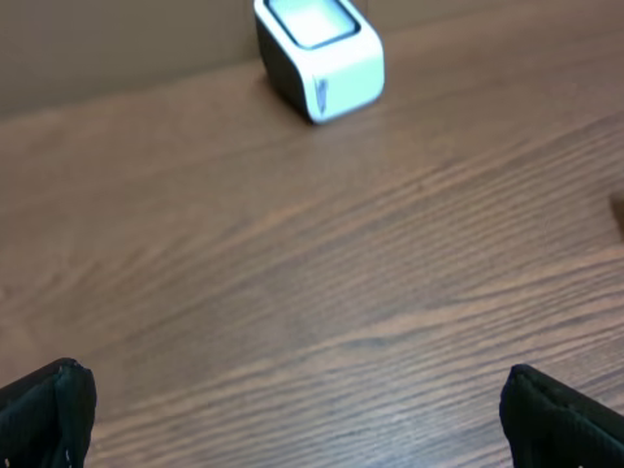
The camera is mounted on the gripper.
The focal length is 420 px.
By my estimate, the point at column 427, row 289 is 11.1 inches from the camera.
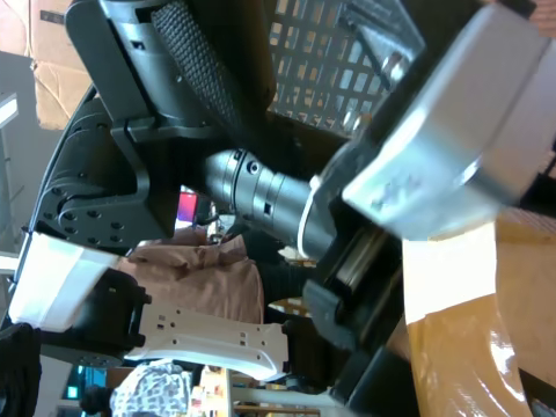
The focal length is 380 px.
By my estimate, the point at column 505, row 100 is 2.7 inches from the camera.
